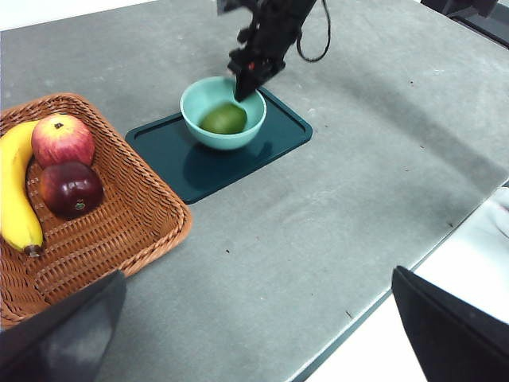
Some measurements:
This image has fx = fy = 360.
my fingertips and the banana, less than 6.4 inches apart?
No.
Forward distance along the gripper's pointing direction, fingertips to the dull green avocado? Measure in inches. Round it. Leave out the unit.
17
What lateral correction lines the TCP up with the dull green avocado? Measure in inches. Round it.
2 left
